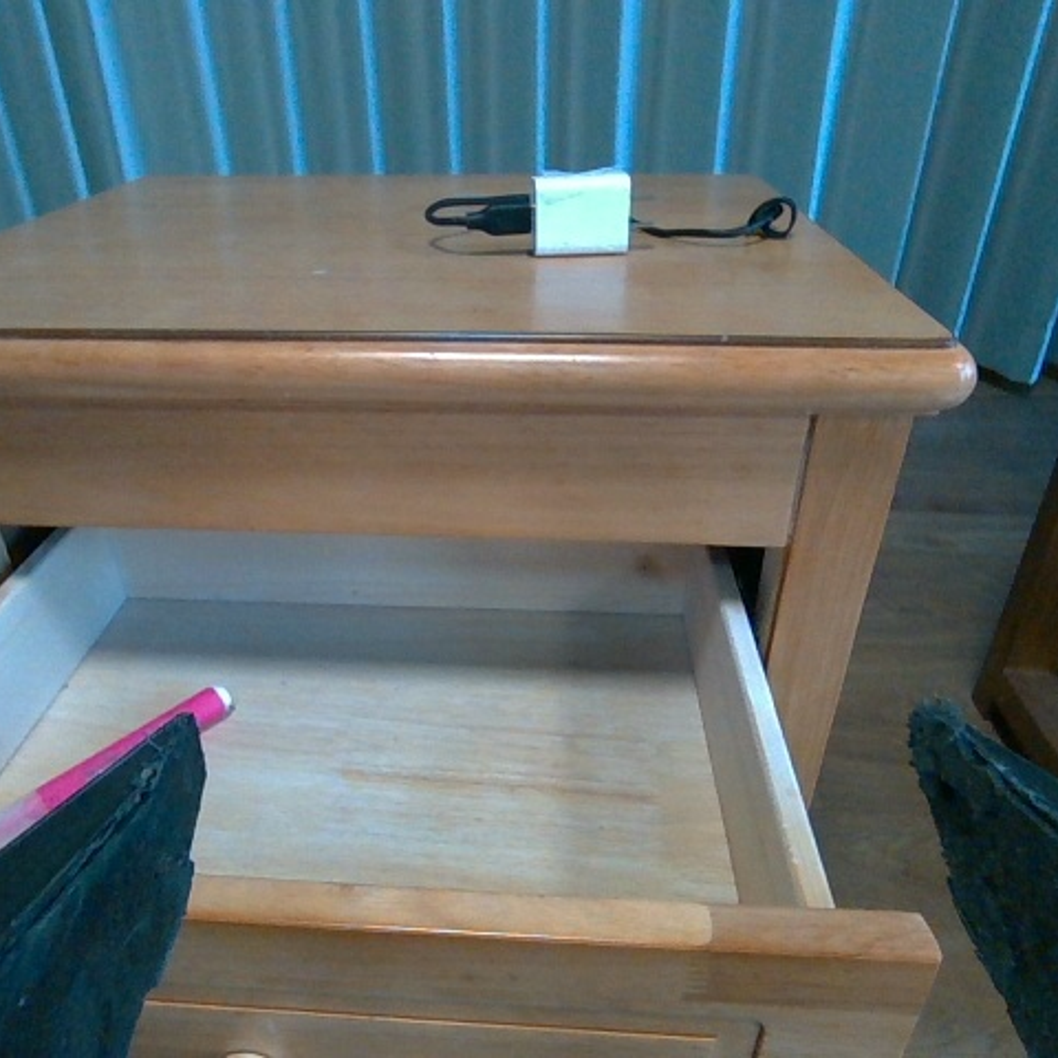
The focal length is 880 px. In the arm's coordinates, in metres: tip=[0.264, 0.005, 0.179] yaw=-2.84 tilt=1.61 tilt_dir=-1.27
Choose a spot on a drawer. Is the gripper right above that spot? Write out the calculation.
Drawer: pixel (430, 909)
Going straight down, the gripper lands: below the image
Gap right in the image ≈ -0.023 m
Gap up in the image ≈ 0.080 m
Image right, in the arm's axes = (cos(yaw), sin(yaw)) = (cos(-2.84), sin(-2.84)) = (-0.955, -0.297)
Image up, in the arm's axes = (-sin(yaw), cos(yaw)) = (0.297, -0.955)
Move = gap right × image right + gap up × image up = -0.023 × (-0.955, -0.297) + 0.080 × (0.297, -0.955) = (0.046, -0.070) m
New position = tip + move = (0.264, 0.005) + (0.046, -0.070) = (0.310, -0.065) m
Length of the move = √(0.046² + (-0.070)²) = 0.084 m
Lined up (within 0.02 m)? 0.084 ≥ 0.02, so no
